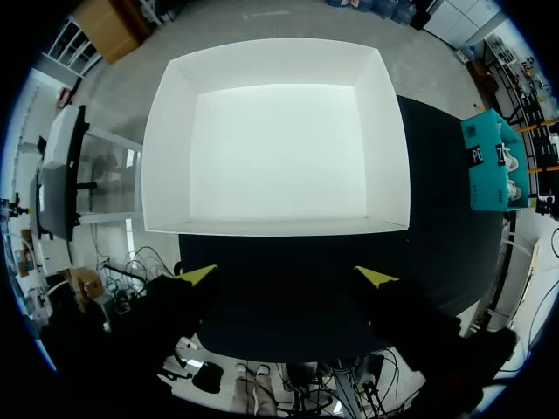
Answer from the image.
- From this vantage point, how far off is the white box located at (275, 147) (cm)? Answer in JSON.
- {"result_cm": 34.6}
- Say the depth of the surface at (238, 273). (Unit: cm) Answer in JSON.
- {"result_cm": 35.7}
- Distance from camera to the surface at (245, 131): does it exceed 20 centimeters? Answer in JSON.
- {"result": true}
- depth of the surface at (339, 221)
(Unit: cm) Answer in JSON.
- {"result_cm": 32.8}
- Is it more than 20 centimeters from the camera to the surface at (184, 249)? Answer in JSON.
- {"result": true}
- Depth to the surface at (219, 72), please. (Unit: cm) Answer in JSON.
- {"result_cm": 29.1}
